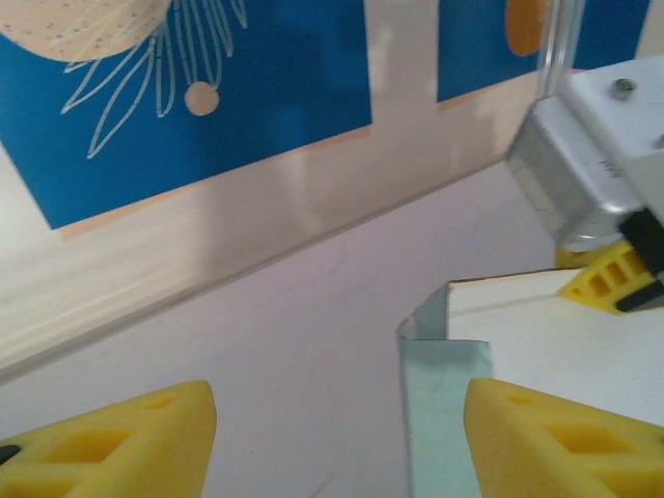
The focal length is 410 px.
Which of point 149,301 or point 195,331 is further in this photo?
point 149,301

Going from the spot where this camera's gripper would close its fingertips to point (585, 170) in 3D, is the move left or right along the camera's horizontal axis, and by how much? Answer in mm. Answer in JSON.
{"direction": "right", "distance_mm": 62}

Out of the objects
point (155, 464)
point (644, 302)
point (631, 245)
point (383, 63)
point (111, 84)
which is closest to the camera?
point (155, 464)

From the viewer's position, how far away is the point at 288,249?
58.8cm

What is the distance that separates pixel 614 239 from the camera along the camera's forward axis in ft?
0.358

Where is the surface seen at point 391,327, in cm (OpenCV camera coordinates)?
(6.1, 8.2, 42.2)

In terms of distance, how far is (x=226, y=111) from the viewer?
466 mm

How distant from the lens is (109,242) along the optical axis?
453 millimetres

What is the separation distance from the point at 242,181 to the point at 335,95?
16.6 centimetres

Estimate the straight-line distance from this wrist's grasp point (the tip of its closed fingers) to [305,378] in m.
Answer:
0.301

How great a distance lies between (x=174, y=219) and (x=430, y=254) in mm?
316

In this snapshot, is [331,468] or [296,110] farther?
[296,110]

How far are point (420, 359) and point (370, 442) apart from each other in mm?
203

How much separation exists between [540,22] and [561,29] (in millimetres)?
42

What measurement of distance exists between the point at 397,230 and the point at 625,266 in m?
0.414

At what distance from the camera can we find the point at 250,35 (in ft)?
1.468

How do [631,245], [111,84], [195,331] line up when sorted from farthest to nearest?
1. [195,331]
2. [111,84]
3. [631,245]

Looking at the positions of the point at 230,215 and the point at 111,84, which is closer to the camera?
the point at 111,84

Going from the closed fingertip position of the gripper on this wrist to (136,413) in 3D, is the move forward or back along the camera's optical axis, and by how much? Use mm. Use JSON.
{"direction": "back", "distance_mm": 19}

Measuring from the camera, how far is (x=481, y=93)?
678 mm

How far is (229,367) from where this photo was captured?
403mm

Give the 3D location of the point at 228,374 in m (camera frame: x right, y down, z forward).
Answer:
(-0.101, 0.122, 0.396)

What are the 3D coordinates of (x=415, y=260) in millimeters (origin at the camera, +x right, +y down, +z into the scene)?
(104, 16, 512)

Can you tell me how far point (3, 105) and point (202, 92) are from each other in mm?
178

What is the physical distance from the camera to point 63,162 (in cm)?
40.0

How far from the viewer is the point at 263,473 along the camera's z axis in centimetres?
30.9

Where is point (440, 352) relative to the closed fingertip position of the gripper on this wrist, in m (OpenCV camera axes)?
(0.037, 0.003, 0.054)
